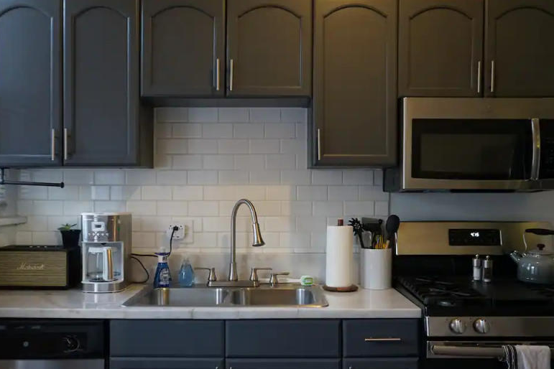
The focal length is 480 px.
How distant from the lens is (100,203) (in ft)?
8.57

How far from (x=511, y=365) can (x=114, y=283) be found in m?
1.78

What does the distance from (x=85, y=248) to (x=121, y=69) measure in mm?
880

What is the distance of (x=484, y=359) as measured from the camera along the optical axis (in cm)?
191

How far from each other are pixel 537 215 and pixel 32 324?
257 centimetres

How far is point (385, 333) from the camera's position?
1.96 m

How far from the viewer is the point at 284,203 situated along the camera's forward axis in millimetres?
2618

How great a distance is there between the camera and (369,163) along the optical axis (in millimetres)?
2279

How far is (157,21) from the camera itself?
7.50 feet

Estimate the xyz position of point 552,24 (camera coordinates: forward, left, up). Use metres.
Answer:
(2.30, -1.31, 0.76)

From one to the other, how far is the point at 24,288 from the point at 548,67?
276cm

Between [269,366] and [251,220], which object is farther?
[251,220]

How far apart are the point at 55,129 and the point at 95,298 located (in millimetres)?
825

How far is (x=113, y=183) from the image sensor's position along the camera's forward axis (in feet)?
8.56

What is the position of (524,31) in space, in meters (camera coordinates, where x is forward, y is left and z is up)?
(2.30, -1.18, 0.72)

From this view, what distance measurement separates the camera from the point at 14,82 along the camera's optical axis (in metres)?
2.29

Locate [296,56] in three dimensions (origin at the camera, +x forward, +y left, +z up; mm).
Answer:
(2290, -92, 610)

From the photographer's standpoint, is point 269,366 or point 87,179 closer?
point 269,366

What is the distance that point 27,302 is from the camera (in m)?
2.07

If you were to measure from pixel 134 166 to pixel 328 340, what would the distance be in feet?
4.09

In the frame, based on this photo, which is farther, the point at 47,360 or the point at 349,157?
the point at 349,157
